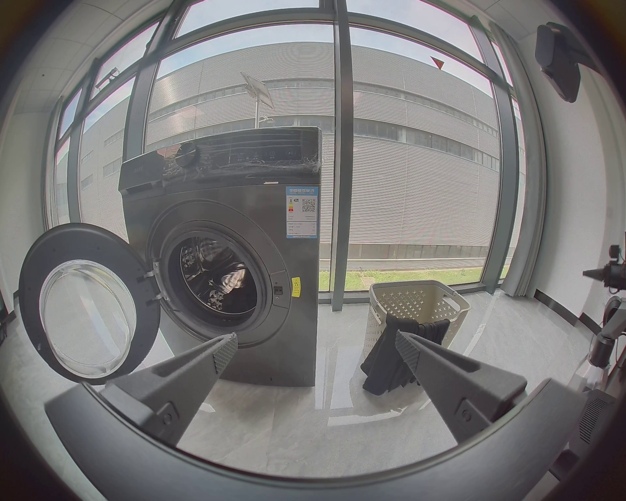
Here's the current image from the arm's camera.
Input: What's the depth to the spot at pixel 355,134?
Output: 84.1 cm
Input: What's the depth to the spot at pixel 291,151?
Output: 30.5 cm
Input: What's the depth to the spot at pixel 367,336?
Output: 67.6 cm
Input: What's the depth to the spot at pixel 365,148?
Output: 87.1 cm
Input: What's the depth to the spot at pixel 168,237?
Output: 36.6 cm
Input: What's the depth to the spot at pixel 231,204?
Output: 34.0 cm
